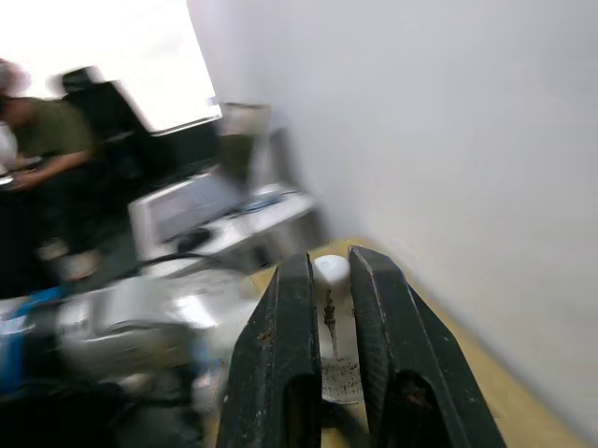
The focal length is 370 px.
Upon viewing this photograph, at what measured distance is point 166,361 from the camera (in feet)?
0.80

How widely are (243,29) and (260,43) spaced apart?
0.08 m

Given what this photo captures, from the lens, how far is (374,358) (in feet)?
0.22

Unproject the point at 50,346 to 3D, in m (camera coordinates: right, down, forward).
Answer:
(-0.162, 0.081, 0.235)

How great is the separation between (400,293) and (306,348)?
2.4 centimetres

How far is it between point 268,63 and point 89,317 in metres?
0.68

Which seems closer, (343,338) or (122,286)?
(343,338)

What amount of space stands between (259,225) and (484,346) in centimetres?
57.1

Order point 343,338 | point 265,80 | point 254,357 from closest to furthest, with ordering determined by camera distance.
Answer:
point 254,357 < point 343,338 < point 265,80

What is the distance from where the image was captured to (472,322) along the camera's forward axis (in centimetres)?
40.0

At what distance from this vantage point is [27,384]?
0.23 meters

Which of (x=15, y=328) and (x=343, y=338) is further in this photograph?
(x=15, y=328)

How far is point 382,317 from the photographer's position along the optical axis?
0.07 m

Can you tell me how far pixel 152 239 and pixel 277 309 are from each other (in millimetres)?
859

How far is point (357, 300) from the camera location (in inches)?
3.36

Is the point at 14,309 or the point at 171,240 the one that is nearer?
the point at 14,309

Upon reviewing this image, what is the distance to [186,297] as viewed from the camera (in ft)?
0.92

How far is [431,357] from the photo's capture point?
62 mm

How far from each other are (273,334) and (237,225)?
82.5 cm

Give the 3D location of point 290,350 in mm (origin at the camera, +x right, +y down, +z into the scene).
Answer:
(-2, 22, 63)

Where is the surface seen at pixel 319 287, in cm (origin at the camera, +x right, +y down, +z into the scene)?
(0.5, 1.7, 9.4)

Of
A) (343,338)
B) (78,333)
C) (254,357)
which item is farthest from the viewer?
(78,333)

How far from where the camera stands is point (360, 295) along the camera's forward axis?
83 mm
